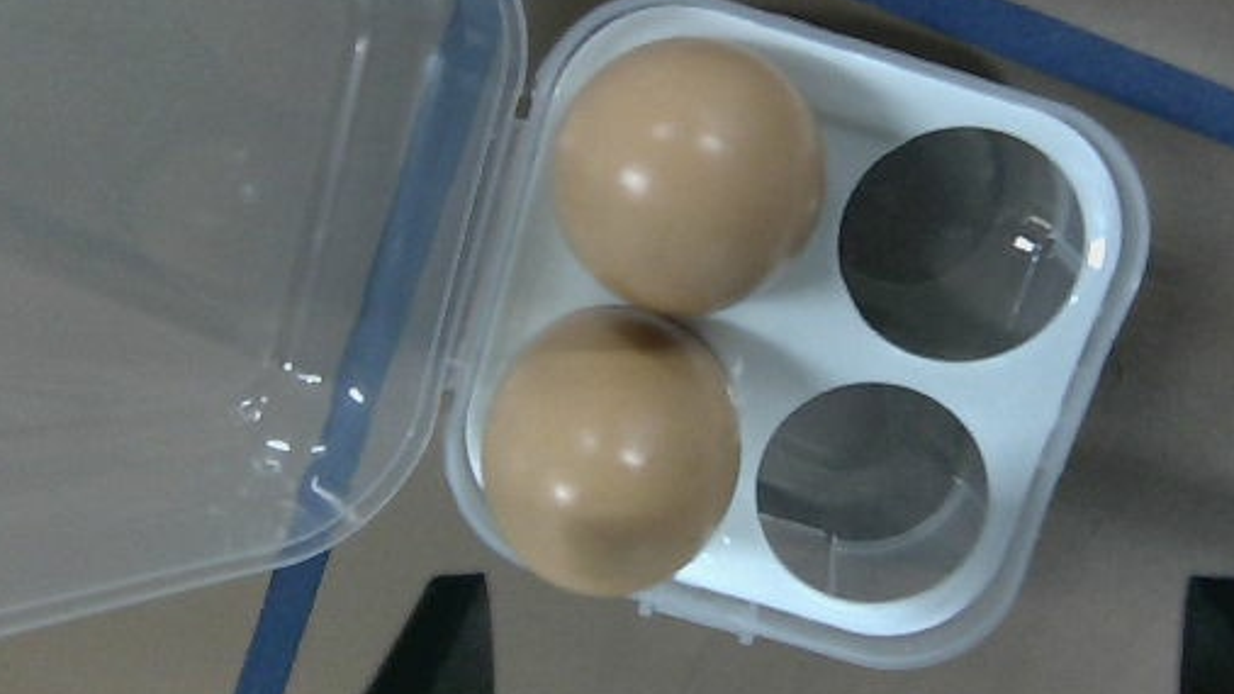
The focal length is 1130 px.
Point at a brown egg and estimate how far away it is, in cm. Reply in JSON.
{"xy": [609, 434], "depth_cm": 16.4}
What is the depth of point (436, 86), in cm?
20.9
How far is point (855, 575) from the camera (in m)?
0.207
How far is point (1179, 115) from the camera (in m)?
0.210
